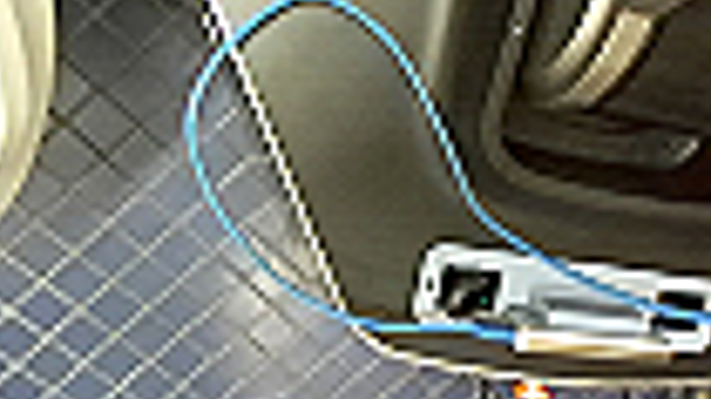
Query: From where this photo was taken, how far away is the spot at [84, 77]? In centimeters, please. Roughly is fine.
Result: Close to 61 cm.
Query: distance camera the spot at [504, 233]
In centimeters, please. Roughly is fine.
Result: It's 36 cm away.
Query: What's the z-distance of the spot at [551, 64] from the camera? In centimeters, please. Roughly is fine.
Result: About 30 cm from the camera.
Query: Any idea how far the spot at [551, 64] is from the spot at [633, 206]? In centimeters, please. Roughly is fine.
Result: Somewhere around 12 cm.
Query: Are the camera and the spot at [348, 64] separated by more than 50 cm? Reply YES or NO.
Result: NO
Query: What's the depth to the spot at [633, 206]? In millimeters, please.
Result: Roughly 364 mm.
